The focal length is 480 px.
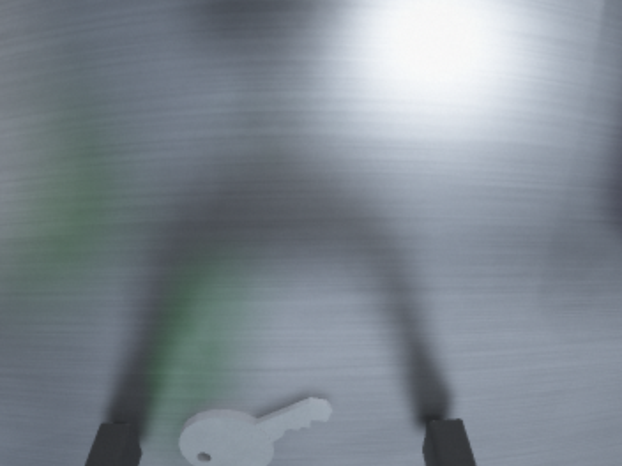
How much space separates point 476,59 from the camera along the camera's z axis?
79 millimetres

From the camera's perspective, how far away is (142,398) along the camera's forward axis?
0.360ft

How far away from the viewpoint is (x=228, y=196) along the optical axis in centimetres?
8.9

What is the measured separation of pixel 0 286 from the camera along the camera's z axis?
0.311 ft

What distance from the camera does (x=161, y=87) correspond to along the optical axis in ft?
0.26

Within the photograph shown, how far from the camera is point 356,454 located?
122mm
